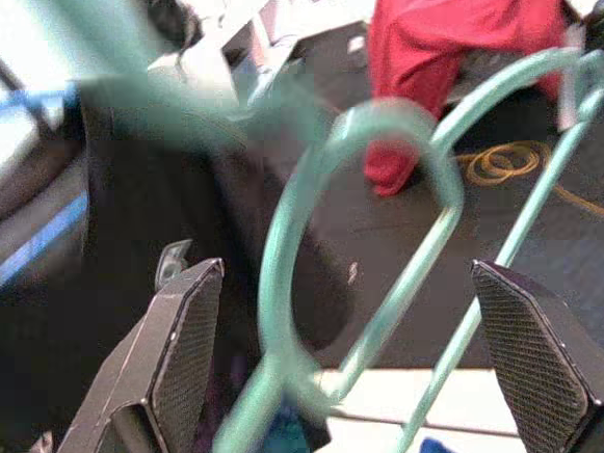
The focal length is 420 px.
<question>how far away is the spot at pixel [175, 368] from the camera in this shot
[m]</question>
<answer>Approx. 0.077 metres</answer>
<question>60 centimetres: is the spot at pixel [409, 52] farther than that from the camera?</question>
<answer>Yes</answer>
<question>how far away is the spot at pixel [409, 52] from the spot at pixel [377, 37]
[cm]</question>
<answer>Approx. 17.6 centimetres</answer>
